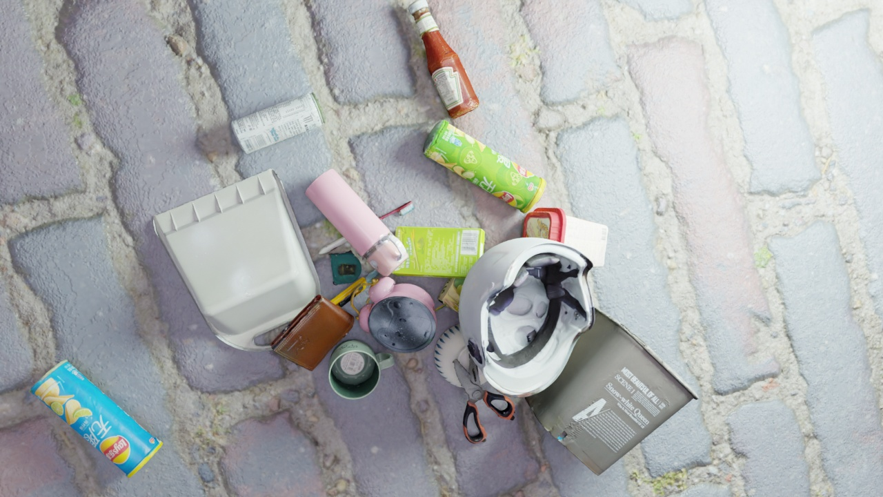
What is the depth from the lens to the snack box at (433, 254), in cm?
109.4
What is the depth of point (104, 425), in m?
0.997
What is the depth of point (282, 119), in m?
1.029
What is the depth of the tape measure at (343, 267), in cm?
110.7
